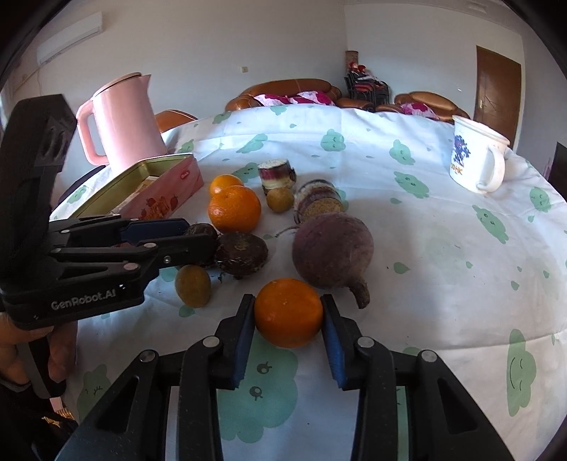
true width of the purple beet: 1.8 inches
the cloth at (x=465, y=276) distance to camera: 5.1 inches
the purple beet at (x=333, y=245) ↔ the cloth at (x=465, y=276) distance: 4.8 inches
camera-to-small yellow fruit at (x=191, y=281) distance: 5.1 inches
